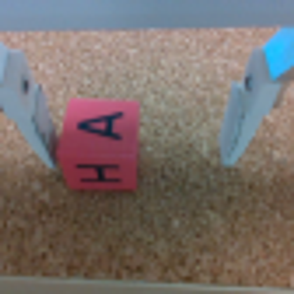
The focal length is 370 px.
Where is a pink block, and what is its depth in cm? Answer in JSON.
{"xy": [96, 148], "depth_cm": 15.1}
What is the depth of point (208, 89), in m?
0.22
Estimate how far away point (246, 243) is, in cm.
17.0
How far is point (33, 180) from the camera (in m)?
0.19
